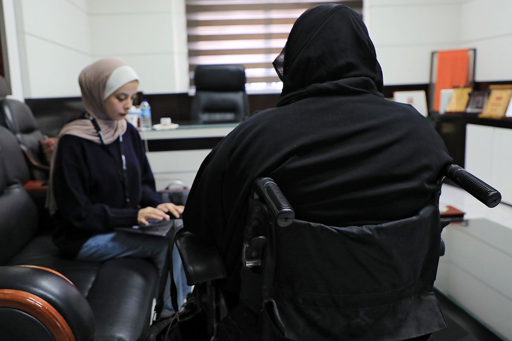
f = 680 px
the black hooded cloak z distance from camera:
5.8 ft
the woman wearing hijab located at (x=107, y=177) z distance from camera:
8.9 ft
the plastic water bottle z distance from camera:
16.0 ft
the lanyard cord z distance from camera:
9.1 ft
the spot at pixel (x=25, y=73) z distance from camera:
13.2 ft
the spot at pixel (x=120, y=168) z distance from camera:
9.0 ft
